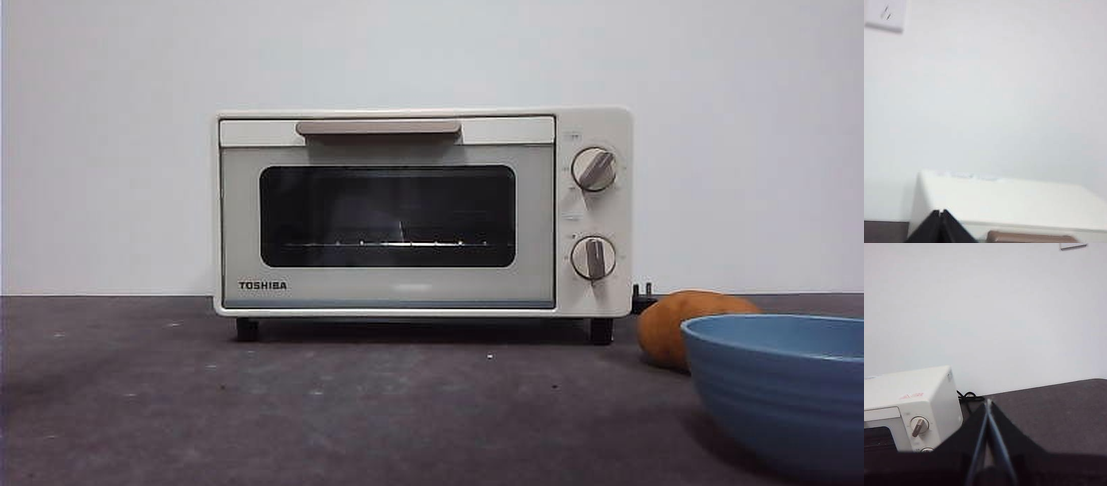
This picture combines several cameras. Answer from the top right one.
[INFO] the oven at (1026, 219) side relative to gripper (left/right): right
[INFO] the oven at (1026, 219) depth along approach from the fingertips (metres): 0.32
